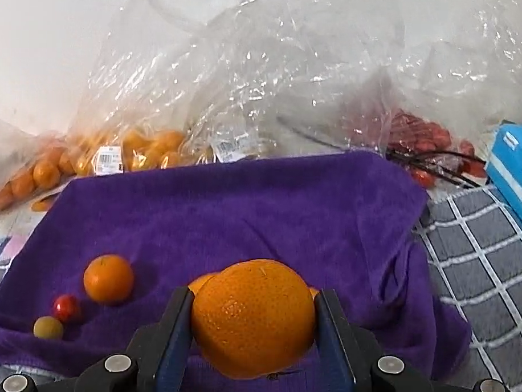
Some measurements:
> Distance from the purple towel seen at (338, 217) to the larger orange seen at (252, 315)?
A. 4 in
B. 8 in
B
> 1 in wide hole, the larger orange seen at (252, 315) pass or not
A. Yes
B. No
B
> How far away from the viewer does the larger orange seen at (252, 315) sit?
A. 13 in
B. 7 in
C. 4 in
D. 2 in
C
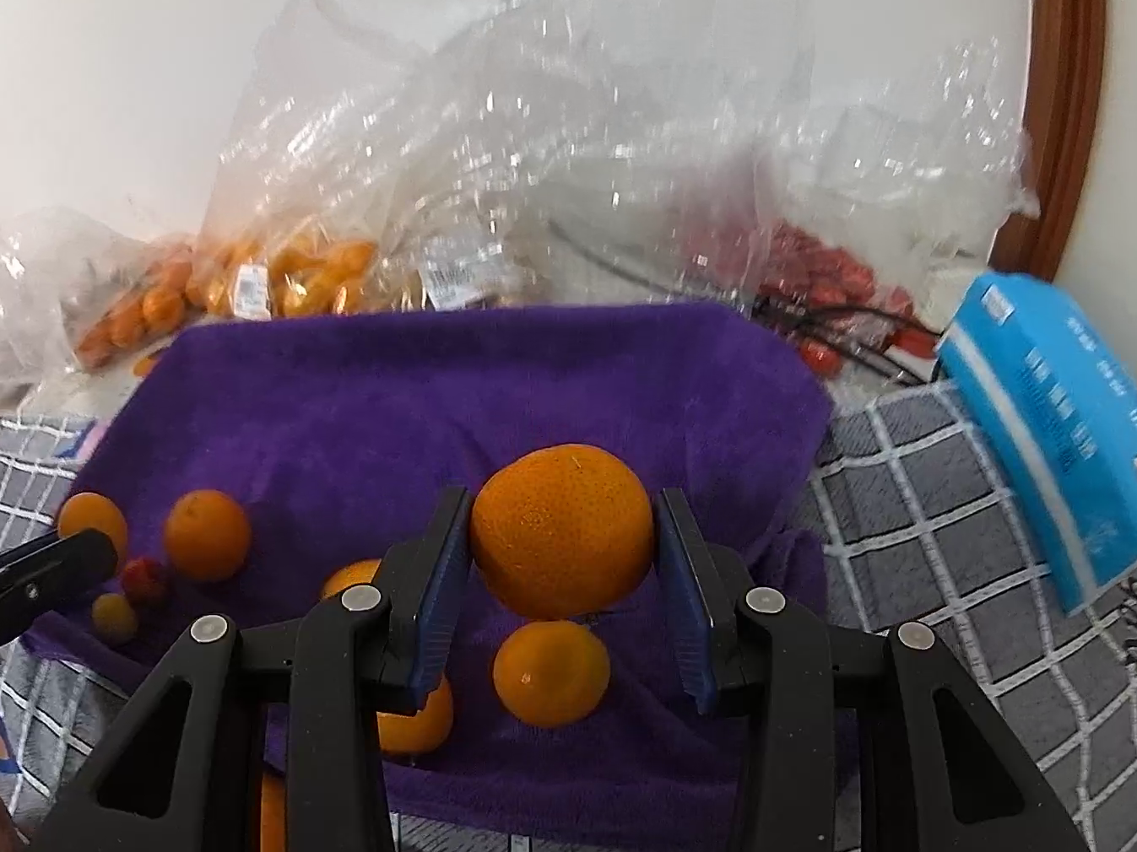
> Distance from the larger orange seen at (560, 526) to the purple towel seen at (335, 428)?
A. 3 in
B. 15 in
C. 32 in
D. 7 in
D
> How far away from the viewer does the purple towel sit?
A. 9 in
B. 14 in
A
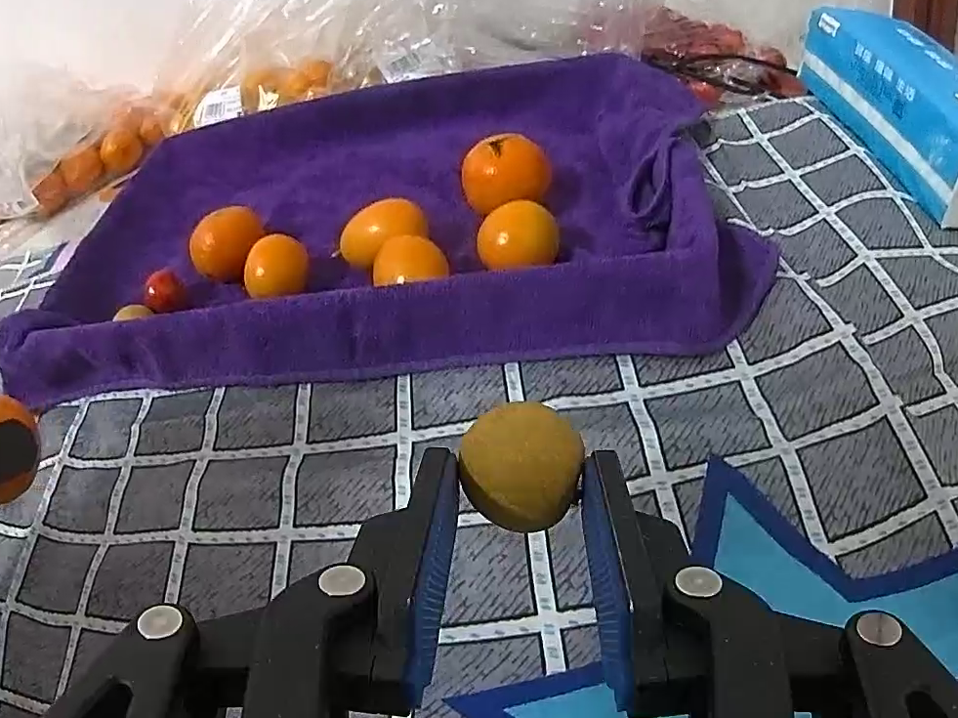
> Distance from the small yellow-green fruit seen at (521, 458) to the purple towel seen at (646, 277)?
A. 4 in
B. 3 in
A
> How far away from the viewer does the purple towel sit?
A. 8 in
B. 5 in
A
